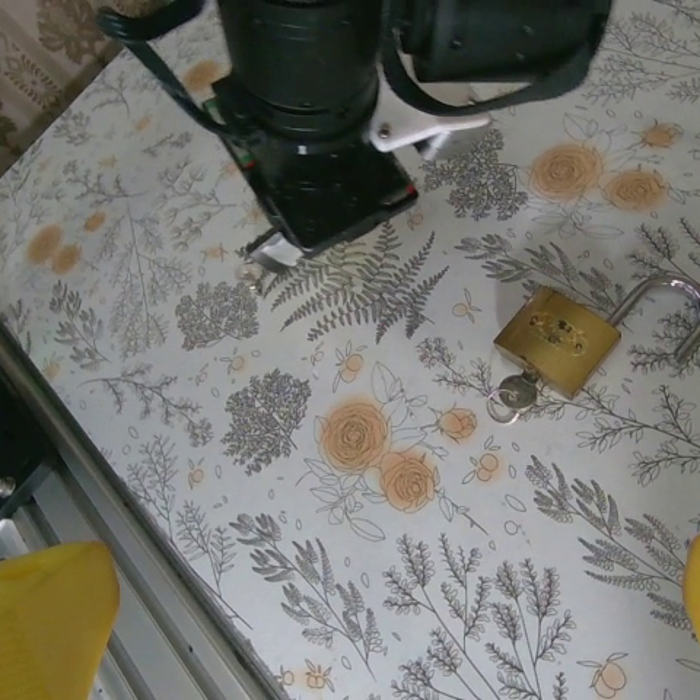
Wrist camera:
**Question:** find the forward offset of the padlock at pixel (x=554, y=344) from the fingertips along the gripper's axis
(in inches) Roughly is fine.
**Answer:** 7 in

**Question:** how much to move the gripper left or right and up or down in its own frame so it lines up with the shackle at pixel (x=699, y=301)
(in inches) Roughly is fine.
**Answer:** Right: 6 in and down: 1 in

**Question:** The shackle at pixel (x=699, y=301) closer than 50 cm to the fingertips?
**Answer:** Yes

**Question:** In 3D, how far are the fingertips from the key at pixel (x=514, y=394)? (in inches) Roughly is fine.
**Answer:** 8 in

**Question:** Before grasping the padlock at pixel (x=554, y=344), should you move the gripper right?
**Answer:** Yes

